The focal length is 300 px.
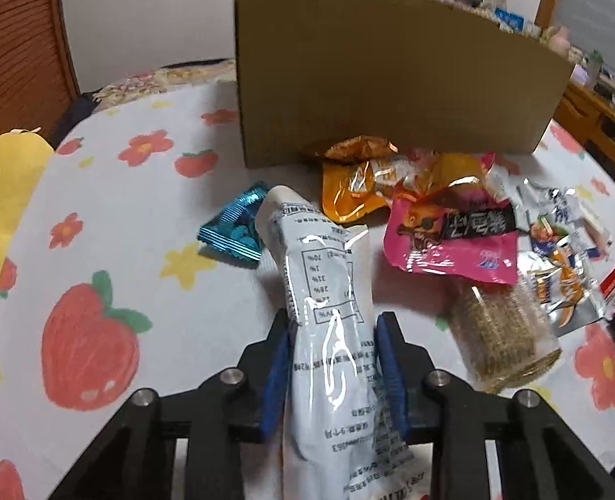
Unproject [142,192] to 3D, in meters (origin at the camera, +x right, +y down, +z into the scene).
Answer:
(-0.119, -0.039, 0.191)

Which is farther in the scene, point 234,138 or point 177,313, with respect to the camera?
point 234,138

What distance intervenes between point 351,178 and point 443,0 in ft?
7.126

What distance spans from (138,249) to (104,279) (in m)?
0.028

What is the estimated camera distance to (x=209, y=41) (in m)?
1.506

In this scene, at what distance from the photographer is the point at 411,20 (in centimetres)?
13.0

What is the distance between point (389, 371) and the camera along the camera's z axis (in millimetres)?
86

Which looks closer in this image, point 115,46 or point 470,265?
point 470,265

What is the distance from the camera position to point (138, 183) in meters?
0.197

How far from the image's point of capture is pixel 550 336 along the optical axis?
0.112 metres

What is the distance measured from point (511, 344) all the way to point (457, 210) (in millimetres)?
73

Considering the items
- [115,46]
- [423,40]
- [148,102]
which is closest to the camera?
[423,40]

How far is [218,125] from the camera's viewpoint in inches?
9.66

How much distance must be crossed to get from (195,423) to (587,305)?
0.224 m

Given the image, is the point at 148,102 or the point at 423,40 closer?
the point at 423,40

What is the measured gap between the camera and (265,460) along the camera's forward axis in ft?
0.325

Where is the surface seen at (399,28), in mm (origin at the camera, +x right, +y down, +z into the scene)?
(50, -129, 135)

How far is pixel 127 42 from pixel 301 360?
6.992ft

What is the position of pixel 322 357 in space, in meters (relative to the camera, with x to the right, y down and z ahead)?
(0.004, 0.035, 0.094)

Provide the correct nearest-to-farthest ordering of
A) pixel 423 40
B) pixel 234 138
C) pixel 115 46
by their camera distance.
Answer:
pixel 423 40 < pixel 234 138 < pixel 115 46

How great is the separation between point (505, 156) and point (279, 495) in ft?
1.041

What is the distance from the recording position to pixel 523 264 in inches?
6.07

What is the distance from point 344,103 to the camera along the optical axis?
0.176 m
